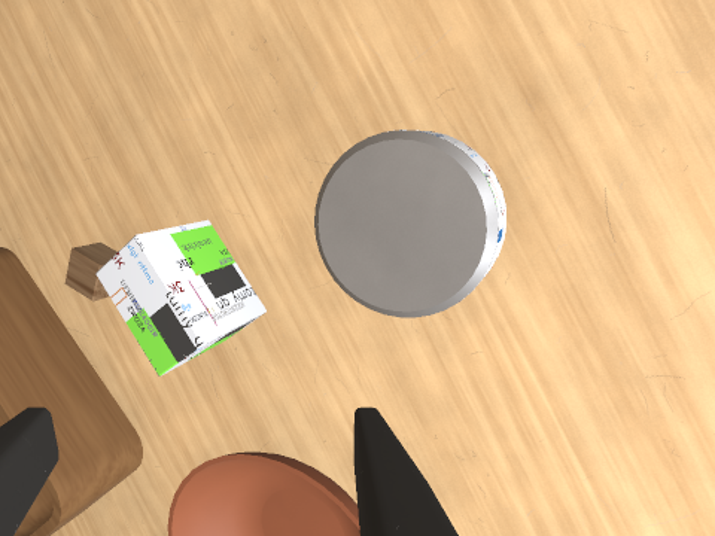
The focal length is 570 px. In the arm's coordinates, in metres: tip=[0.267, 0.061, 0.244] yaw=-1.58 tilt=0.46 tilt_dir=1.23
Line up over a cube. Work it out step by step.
Cube: pixel (87, 268)
Spot straight below the gripper: (400, 284)
Offset right in the picture ≈ -0.205 m
Offset up in the picture ≈ -0.014 m (measured in the arm's xy plane; from this camera angle, the point appears above the landing spot)
Picture right, in the arm's axes = (cos(yaw), sin(yaw)) = (cos(-1.58), sin(-1.58)) = (-0.009, -1.000)
Picture up, in the arm's axes = (-sin(yaw), cos(yaw)) = (1.000, -0.009)
Move = offset right × picture right + offset up × picture up = -0.205 × (-0.009, -1.000) + (-0.014) × (1.000, -0.009) = (-0.012, 0.205) m
New position = tip + move = (0.267, 0.061) + (-0.012, 0.205) = (0.255, 0.266) m
Distance to move = √((-0.012)² + 0.205²) = 0.205 m
Lined up already (within 0.02 m)? 0.205 ≥ 0.02, so no
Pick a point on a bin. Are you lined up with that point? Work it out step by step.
Bin: pixel (5, 364)
Spot straight below the gripper: (400, 284)
Offset right in the picture ≈ -0.254 m
Offset up in the picture ≈ -0.075 m
Picture right, in the arm's axes = (cos(yaw), sin(yaw)) = (cos(-1.58), sin(-1.58)) = (-0.009, -1.000)
Picture up, in the arm's axes = (-sin(yaw), cos(yaw)) = (1.000, -0.009)
Move = offset right × picture right + offset up × picture up = -0.254 × (-0.009, -1.000) + (-0.075) × (1.000, -0.009) = (-0.073, 0.255) m
New position = tip + move = (0.267, 0.061) + (-0.073, 0.255) = (0.194, 0.316) m
Distance to move = √((-0.073)² + 0.255²) = 0.265 m
Lined up (within 0.02 m)? 0.265 ≥ 0.02, so no
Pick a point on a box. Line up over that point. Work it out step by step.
Box: pixel (179, 292)
Spot straight below the gripper: (400, 284)
Offset right in the picture ≈ -0.108 m
Offset up in the picture ≈ -0.010 m
Picture right, in the arm's axes = (cos(yaw), sin(yaw)) = (cos(-1.58), sin(-1.58)) = (-0.009, -1.000)
Picture up, in the arm's axes = (-sin(yaw), cos(yaw)) = (1.000, -0.009)
Move = offset right × picture right + offset up × picture up = -0.108 × (-0.009, -1.000) + (-0.010) × (1.000, -0.009) = (-0.009, 0.108) m
New position = tip + move = (0.267, 0.061) + (-0.009, 0.108) = (0.258, 0.169) m
Distance to move = √((-0.009)² + 0.108²) = 0.108 m
Lined up already (within 0.02 m)? 0.108 ≥ 0.02, so no
